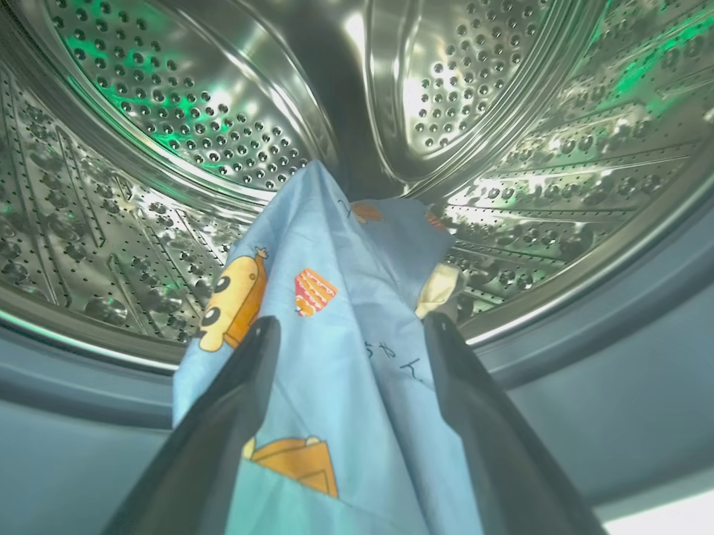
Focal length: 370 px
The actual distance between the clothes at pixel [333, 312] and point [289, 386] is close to 1 inch.
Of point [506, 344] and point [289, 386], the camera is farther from point [506, 344].
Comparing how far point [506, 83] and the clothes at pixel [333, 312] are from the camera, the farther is point [506, 83].
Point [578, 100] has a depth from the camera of 12 inches.
